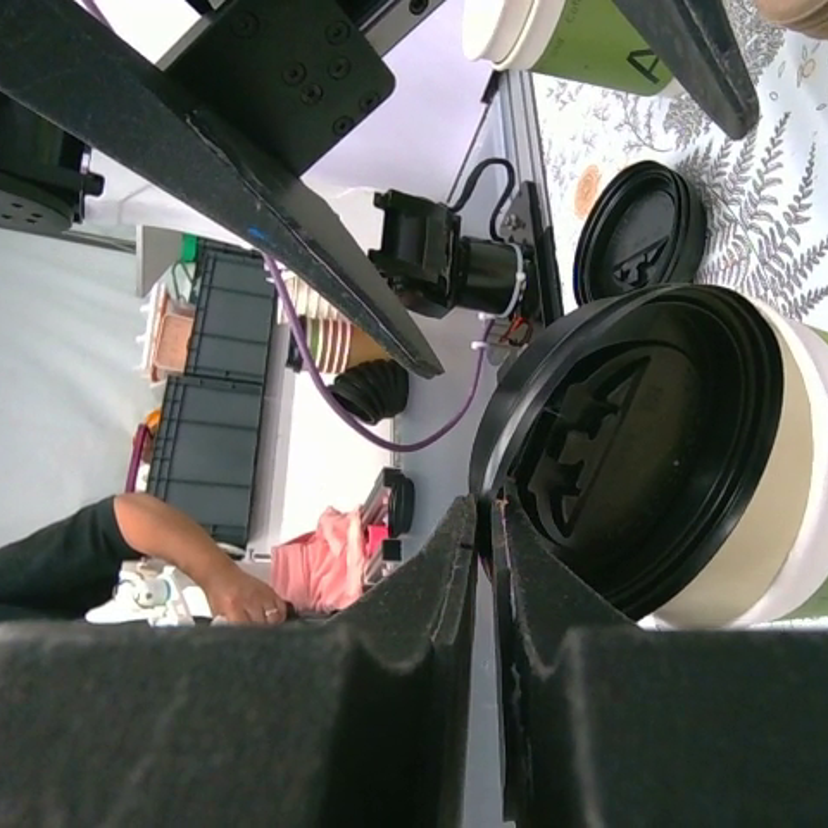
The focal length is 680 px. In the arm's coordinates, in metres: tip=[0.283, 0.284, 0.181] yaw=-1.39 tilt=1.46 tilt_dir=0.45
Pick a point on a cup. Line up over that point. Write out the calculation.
Cup: at (582, 42)
Spot straight below the gripper: (599, 521)
Offset right in the image ≈ -0.078 m
Offset up in the image ≈ 0.287 m
Image right, in the arm's axes = (cos(yaw), sin(yaw)) = (cos(-1.39), sin(-1.39)) = (0.180, -0.984)
Image up, in the arm's axes = (-sin(yaw), cos(yaw)) = (0.984, 0.180)
Move = offset right × image right + offset up × image up = -0.078 × (0.180, -0.984) + 0.287 × (0.984, 0.180) = (0.268, 0.128) m
New position = tip + move = (0.283, 0.284) + (0.268, 0.128) = (0.551, 0.412) m
Length of the move = √(0.268² + 0.128²) = 0.297 m
Lined up before the move (within 0.02 m)? 0.297 ≥ 0.02, so no
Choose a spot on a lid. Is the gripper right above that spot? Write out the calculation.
Lid: at (627, 430)
Spot straight below the gripper: (599, 521)
Offset right in the image ≈ 0.017 m
Offset up in the image ≈ 0.016 m
Image right, in the arm's axes = (cos(yaw), sin(yaw)) = (cos(-1.39), sin(-1.39)) = (0.180, -0.984)
Image up, in the arm's axes = (-sin(yaw), cos(yaw)) = (0.984, 0.180)
Move = offset right × image right + offset up × image up = 0.017 × (0.180, -0.984) + 0.016 × (0.984, 0.180) = (0.019, -0.014) m
New position = tip + move = (0.283, 0.284) + (0.019, -0.014) = (0.302, 0.270) m
Length of the move = √(0.019² + (-0.014)²) = 0.024 m
Lined up (within 0.02 m)? 0.024 ≥ 0.02, so no
